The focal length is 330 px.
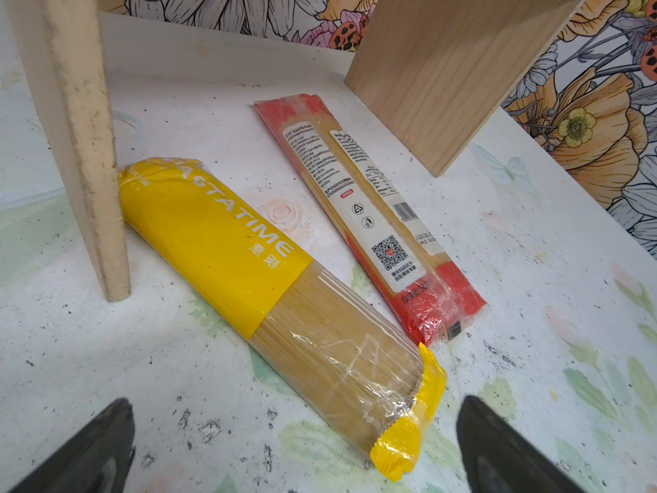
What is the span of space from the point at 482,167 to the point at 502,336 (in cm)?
26.9

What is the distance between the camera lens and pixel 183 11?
0.434 m

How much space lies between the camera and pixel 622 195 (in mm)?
610

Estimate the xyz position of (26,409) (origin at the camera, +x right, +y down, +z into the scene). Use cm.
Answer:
(-15.6, 7.8, 15.8)

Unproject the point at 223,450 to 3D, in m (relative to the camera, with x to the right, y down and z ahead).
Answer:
(-0.060, 0.107, 0.186)

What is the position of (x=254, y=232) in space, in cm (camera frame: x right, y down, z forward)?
(-5.6, -1.0, 23.8)

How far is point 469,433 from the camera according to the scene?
97 millimetres

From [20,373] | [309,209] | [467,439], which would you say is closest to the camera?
[467,439]

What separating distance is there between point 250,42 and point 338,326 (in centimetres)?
42.5

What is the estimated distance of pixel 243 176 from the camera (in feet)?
1.011

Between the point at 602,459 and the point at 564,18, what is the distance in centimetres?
34.5

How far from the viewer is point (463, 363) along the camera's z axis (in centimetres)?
28.9

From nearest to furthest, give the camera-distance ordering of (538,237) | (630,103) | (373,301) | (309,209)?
(373,301)
(309,209)
(538,237)
(630,103)

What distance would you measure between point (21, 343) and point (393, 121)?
44.1 cm

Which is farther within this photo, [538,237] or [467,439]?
[538,237]

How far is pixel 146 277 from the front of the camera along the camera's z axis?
0.219 meters

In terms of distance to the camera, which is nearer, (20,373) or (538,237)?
(20,373)

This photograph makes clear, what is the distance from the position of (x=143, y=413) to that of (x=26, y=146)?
21.7cm

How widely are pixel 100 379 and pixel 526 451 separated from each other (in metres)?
0.202

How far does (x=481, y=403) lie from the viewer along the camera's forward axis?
0.094m

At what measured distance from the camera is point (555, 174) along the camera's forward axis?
0.594 meters

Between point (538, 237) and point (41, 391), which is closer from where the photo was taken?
point (41, 391)

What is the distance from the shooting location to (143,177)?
22.3cm
